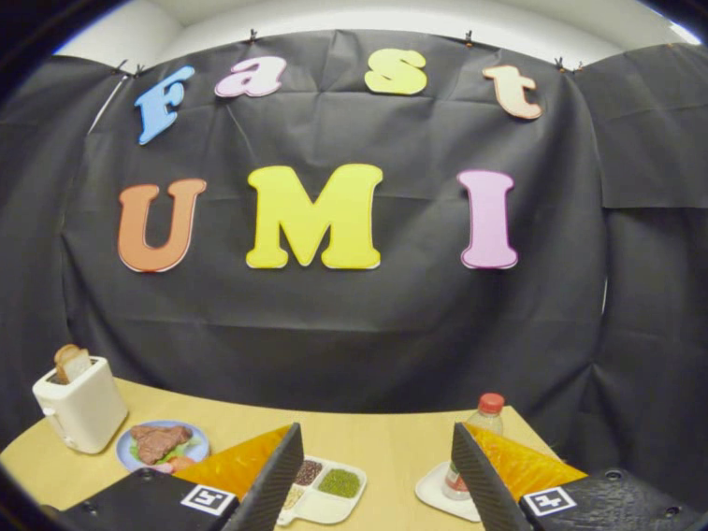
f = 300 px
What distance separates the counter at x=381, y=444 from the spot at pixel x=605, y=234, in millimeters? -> 909 millimeters.
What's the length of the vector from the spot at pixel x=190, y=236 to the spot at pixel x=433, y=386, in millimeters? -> 824 millimeters.
